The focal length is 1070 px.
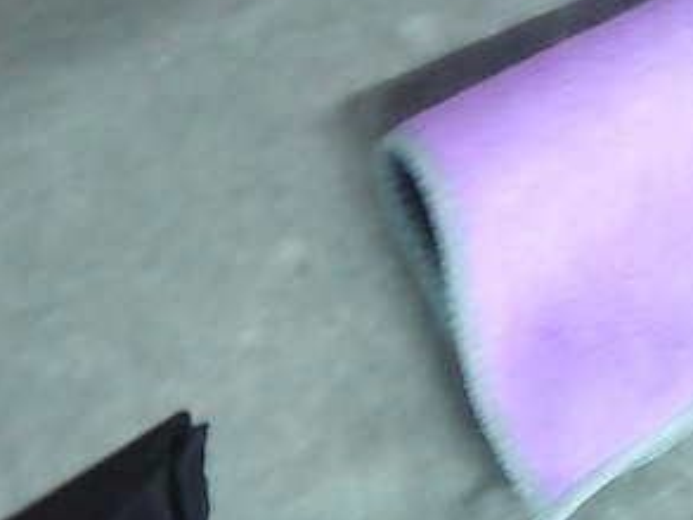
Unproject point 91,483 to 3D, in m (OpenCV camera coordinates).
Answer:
(-0.024, 0.022, 0.112)

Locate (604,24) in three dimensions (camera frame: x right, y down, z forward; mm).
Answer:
(71, -65, 289)

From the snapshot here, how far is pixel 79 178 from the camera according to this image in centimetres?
25.8

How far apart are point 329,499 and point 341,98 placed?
0.103 meters

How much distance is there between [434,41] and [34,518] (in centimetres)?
20.3

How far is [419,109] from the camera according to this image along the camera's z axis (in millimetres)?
285

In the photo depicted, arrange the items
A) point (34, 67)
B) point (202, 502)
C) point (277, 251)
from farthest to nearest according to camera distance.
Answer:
point (277, 251), point (34, 67), point (202, 502)

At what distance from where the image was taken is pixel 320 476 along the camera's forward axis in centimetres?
28.4

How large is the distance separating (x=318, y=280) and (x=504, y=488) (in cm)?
8.2

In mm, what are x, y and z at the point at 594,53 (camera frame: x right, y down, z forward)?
(66, -56, 280)

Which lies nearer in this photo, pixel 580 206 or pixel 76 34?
pixel 76 34

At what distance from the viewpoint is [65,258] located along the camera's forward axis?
25.9 centimetres

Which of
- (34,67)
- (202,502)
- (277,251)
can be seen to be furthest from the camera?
(277,251)

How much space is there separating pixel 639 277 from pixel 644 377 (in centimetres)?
2.8

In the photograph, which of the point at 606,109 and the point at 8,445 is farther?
the point at 606,109

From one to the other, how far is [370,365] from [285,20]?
0.300ft

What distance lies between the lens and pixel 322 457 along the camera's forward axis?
28.4cm

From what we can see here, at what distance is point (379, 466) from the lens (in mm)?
289

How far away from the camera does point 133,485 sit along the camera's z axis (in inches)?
4.35

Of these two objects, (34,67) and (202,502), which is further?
(34,67)

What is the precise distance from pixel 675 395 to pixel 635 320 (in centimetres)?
2.7

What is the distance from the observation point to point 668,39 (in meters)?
0.285

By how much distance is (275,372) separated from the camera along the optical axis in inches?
10.93
